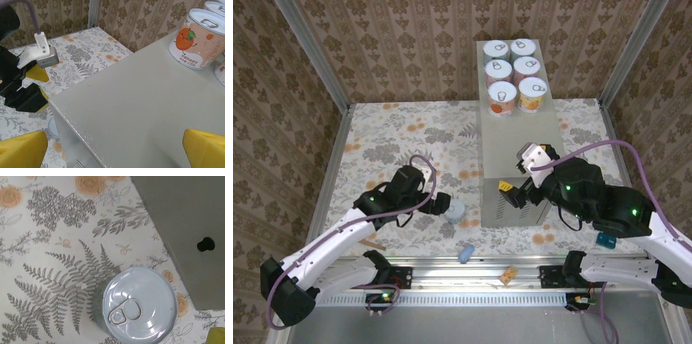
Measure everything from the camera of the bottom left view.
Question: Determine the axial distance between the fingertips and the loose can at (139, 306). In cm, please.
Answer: approx. 8.7 cm

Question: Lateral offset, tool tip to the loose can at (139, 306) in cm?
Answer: 3.6 cm to the right

